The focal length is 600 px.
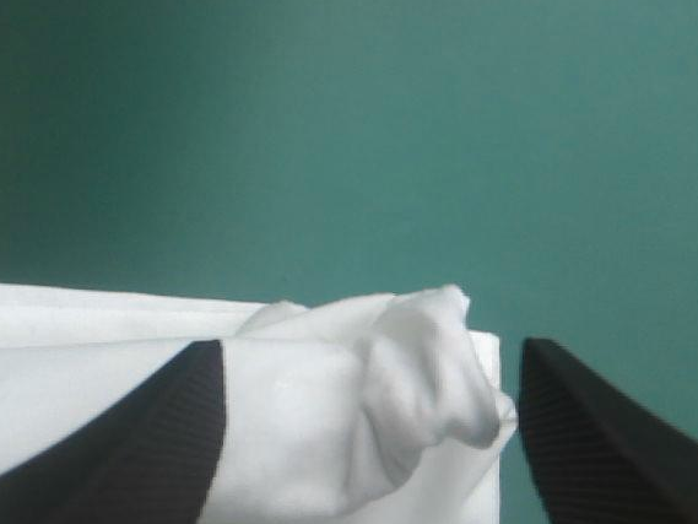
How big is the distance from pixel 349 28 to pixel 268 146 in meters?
0.06

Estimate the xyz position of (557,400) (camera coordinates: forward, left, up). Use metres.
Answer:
(0.101, -0.034, -0.023)

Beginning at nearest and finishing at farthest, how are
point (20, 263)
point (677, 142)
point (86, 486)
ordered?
point (86, 486)
point (20, 263)
point (677, 142)

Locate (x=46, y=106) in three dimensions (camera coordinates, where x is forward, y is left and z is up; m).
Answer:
(0.211, 0.105, 0.054)

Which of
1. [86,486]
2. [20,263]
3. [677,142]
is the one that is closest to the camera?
[86,486]

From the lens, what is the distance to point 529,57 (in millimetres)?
250

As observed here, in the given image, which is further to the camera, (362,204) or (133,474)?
(362,204)

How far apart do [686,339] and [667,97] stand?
104 mm

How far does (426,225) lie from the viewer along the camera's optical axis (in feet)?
0.73

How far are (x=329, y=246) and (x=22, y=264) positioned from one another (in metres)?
0.10

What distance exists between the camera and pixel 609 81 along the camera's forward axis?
0.25 m

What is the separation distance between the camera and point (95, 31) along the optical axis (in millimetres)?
221

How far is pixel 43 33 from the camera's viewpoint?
0.22m

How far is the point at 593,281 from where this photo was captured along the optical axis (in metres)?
0.23

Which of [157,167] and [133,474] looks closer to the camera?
[133,474]

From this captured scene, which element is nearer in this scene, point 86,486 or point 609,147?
point 86,486

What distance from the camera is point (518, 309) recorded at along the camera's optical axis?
0.716 ft

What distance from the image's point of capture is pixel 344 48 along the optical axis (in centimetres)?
23.7

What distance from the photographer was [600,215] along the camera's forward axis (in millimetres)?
234

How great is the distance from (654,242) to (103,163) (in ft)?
0.68

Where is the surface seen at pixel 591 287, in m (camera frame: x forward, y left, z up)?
(0.225, -0.090, -0.009)

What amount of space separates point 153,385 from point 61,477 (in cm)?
2.5

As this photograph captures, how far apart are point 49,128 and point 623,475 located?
203mm
